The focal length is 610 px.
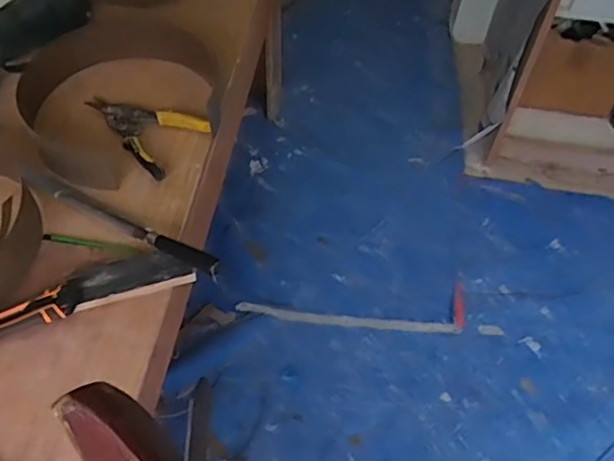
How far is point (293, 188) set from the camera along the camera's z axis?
1.825 m

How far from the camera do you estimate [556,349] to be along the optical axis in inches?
58.69

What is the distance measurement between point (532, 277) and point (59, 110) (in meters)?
1.210

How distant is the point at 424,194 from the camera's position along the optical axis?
6.116 ft

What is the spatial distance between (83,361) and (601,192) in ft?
5.283

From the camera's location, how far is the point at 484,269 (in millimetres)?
1640

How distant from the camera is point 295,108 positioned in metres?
2.002

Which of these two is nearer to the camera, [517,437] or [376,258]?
[517,437]

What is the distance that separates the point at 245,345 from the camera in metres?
1.510

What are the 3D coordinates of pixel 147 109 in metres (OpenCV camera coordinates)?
(-0.276, -0.209, 1.045)

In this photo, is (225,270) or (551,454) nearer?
(551,454)

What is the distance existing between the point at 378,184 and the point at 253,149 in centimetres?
40.6

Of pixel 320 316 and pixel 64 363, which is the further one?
pixel 320 316

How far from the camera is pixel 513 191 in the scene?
1.851m

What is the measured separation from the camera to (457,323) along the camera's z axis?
4.990 ft

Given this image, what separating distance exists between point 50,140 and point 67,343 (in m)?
0.355

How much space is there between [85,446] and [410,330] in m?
1.277

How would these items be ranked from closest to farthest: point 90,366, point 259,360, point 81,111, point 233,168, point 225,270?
point 90,366
point 81,111
point 259,360
point 225,270
point 233,168

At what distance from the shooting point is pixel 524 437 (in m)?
1.369

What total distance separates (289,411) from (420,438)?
297mm

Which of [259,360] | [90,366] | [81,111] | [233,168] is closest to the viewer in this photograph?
[90,366]

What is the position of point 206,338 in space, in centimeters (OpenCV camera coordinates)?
(-25.3, 27.1, 152.0)

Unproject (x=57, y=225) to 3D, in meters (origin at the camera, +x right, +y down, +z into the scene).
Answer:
(-0.383, -0.008, 0.922)
